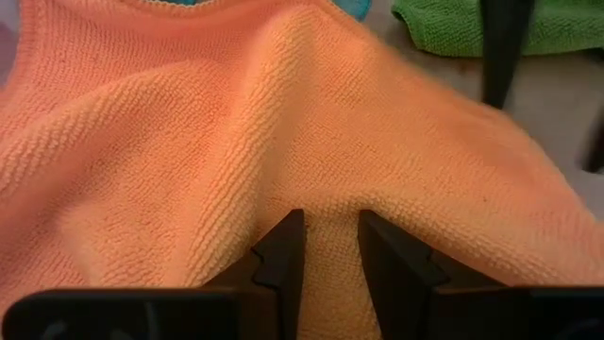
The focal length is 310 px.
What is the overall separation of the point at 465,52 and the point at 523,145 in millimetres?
55

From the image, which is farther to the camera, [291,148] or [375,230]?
[291,148]

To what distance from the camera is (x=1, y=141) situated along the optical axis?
107 millimetres

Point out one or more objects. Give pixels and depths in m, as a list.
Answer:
- orange towel (332,247): 0.098 m
- cloth (329,227): 0.100 m

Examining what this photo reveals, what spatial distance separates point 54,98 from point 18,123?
15 mm

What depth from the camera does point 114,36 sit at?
0.128 metres

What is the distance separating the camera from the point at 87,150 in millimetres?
106

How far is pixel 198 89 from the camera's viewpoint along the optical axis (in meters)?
0.121

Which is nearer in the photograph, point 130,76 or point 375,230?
point 375,230

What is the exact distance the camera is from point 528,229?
9.5 centimetres

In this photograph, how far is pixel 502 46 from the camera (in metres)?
0.115

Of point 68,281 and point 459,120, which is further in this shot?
point 459,120

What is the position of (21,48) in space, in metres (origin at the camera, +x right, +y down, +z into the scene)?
(-0.115, -0.050, 0.123)

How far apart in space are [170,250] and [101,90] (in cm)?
6.6

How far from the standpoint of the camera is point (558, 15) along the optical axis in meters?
0.137

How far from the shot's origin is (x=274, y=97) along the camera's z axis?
0.111m

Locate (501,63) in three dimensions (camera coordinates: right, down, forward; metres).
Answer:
(0.076, -0.042, 0.117)
